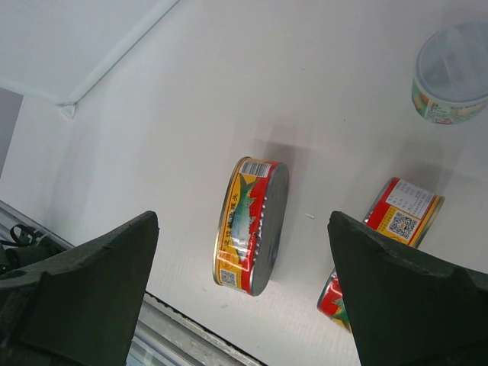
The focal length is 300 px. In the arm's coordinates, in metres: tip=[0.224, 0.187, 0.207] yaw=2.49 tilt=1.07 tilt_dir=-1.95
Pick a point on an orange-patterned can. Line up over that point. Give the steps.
Orange-patterned can: pixel (255, 201)
Going straight down, the gripper lands at: (323, 216)
Gap right in the image ≈ -0.052 m
Gap up in the image ≈ 0.014 m
Image right, in the arm's axes = (cos(yaw), sin(yaw)) = (cos(2.49), sin(2.49)) = (-0.795, 0.606)
Image up, in the arm's axes = (-sin(yaw), cos(yaw)) = (-0.606, -0.795)
Move = gap right × image right + gap up × image up = -0.052 × (-0.795, 0.606) + 0.014 × (-0.606, -0.795) = (0.033, -0.043) m
Target = tip + move = (0.224, 0.187) + (0.033, -0.043) = (0.257, 0.144) m
Length of the move = √(0.033² + (-0.043)²) = 0.054 m
Lined up before moving (within 0.02 m)? 0.054 ≥ 0.02, so no
